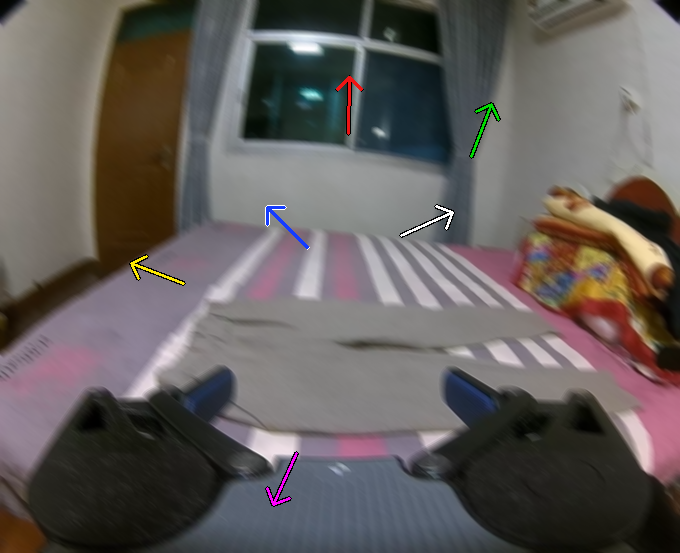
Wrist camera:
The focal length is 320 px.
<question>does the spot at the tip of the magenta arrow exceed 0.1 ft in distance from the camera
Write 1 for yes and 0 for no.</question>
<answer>1</answer>
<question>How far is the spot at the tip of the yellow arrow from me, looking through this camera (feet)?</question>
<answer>6.4 ft</answer>
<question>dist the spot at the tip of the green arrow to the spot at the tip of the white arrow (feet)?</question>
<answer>3.0 ft</answer>
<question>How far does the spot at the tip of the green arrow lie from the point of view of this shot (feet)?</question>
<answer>6.1 ft</answer>
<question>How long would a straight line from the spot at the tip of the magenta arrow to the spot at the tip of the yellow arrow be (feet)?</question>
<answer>8.1 ft</answer>
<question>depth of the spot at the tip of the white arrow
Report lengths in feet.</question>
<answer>6.9 ft</answer>
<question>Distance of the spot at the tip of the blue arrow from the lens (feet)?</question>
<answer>6.6 ft</answer>
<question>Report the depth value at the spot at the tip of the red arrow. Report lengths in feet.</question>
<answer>6.0 ft</answer>
